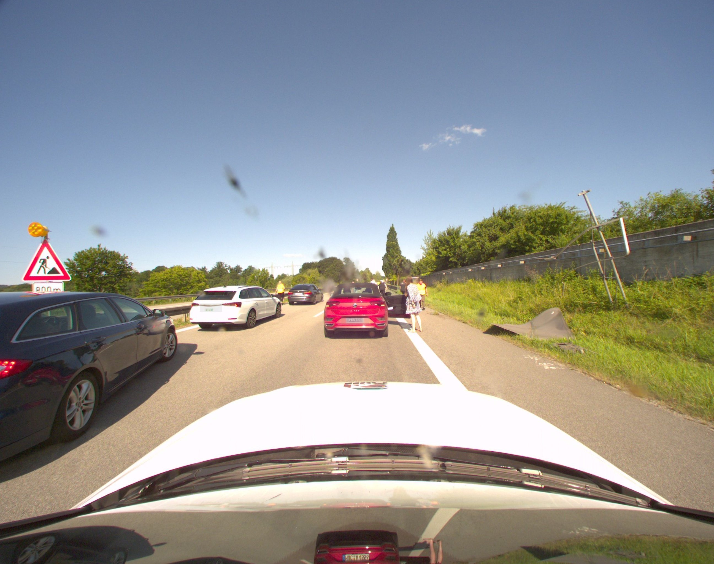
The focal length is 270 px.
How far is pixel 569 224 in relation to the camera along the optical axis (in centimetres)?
1513

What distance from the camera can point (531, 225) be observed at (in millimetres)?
16379

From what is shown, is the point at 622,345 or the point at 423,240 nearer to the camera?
the point at 622,345

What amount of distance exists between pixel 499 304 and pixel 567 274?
2978mm

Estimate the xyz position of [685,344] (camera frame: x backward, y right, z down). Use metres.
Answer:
(-5.33, 6.46, 1.27)

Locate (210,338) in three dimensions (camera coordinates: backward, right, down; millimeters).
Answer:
(-7541, -4277, 1632)

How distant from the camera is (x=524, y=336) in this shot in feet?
22.4

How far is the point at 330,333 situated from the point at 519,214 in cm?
1930

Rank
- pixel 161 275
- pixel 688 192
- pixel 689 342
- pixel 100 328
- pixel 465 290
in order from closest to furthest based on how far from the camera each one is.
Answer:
pixel 100 328, pixel 689 342, pixel 688 192, pixel 465 290, pixel 161 275

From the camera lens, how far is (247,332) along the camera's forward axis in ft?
27.6

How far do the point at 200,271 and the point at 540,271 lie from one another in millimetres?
46556

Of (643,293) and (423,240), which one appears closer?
(643,293)

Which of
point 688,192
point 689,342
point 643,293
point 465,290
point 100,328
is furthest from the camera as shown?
point 465,290

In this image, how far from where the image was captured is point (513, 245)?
1717 cm

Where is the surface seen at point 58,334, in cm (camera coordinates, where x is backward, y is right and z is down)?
(-262, -298, 52)

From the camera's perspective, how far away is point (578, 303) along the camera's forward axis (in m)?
8.99

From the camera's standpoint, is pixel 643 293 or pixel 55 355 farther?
pixel 643 293

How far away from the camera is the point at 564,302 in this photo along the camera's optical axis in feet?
31.3

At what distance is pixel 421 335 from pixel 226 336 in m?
5.63

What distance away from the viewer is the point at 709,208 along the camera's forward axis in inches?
318

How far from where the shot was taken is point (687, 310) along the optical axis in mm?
6061

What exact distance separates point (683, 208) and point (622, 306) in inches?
165

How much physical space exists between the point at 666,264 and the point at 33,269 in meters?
17.0
